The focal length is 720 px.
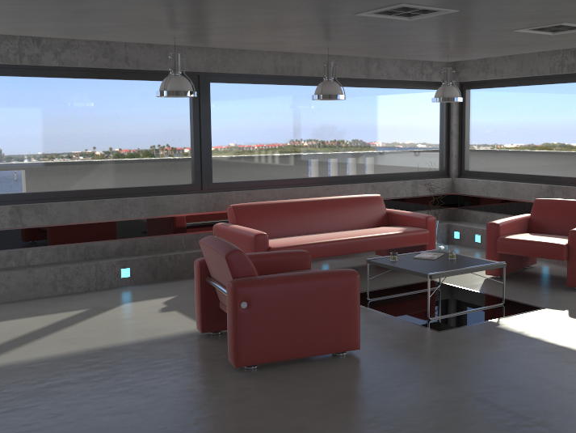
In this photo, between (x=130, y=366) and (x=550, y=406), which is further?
(x=130, y=366)

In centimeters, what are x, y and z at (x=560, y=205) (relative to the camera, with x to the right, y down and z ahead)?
(327, -14, 844)

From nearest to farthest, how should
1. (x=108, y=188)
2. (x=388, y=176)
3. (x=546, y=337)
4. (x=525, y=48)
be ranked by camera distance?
(x=546, y=337) → (x=525, y=48) → (x=108, y=188) → (x=388, y=176)

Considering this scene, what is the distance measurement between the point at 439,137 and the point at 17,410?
8062 millimetres

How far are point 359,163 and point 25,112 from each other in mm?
4605

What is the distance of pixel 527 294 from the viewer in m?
7.48

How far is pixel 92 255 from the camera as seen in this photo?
8.37 meters

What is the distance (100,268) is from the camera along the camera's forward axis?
8109 millimetres

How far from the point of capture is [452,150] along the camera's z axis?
1114 cm

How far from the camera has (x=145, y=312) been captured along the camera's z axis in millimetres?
7087

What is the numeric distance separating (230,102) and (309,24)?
3.29m

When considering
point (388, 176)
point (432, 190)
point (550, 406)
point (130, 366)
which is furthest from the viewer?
point (388, 176)

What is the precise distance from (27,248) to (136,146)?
1707 mm

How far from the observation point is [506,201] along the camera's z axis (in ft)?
33.7

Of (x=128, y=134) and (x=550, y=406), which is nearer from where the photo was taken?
(x=550, y=406)

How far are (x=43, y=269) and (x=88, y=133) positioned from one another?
65.2 inches

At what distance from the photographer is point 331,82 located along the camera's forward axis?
309 inches

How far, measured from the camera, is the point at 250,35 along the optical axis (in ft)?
22.2

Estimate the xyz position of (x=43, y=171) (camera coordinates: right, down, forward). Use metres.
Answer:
(-2.72, -0.51, 8.14)

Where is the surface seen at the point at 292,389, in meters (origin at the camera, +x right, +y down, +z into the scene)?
(0.03, 1.18, 4.90)

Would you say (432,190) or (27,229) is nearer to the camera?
(27,229)

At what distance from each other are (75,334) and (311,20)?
3.36 meters

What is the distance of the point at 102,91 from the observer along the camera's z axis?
839 cm
